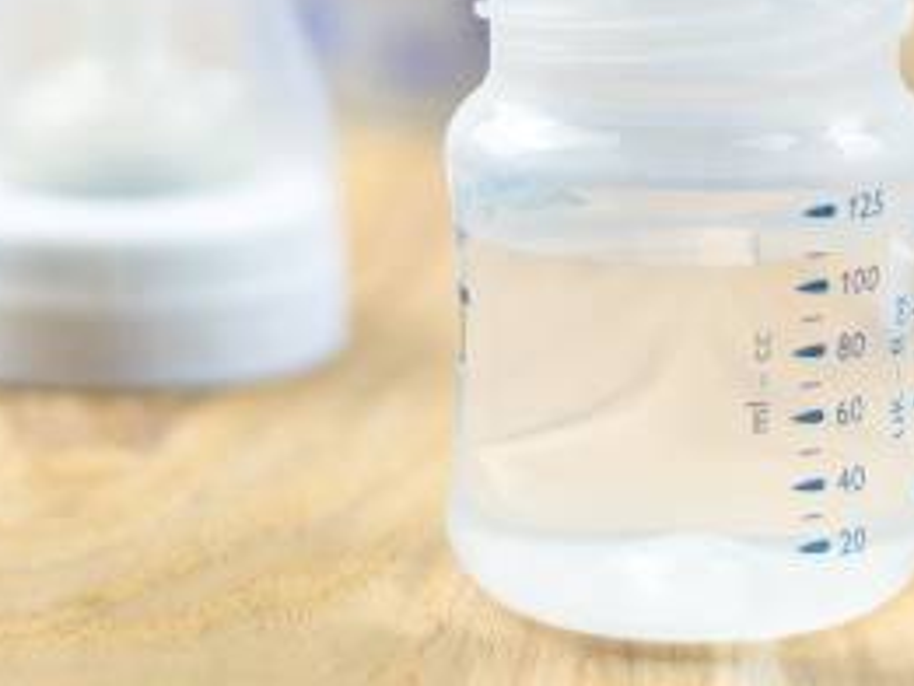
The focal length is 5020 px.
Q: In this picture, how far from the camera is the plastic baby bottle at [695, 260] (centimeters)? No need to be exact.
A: Approx. 63 centimeters.
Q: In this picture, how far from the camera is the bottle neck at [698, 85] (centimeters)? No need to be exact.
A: Approx. 63 centimeters.
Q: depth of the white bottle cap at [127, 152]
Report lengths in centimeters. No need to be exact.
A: Approx. 74 centimeters.
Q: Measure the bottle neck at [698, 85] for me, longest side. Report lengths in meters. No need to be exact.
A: Approx. 0.05 meters.
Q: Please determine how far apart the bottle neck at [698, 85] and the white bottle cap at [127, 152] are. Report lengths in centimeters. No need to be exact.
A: Approx. 14 centimeters.
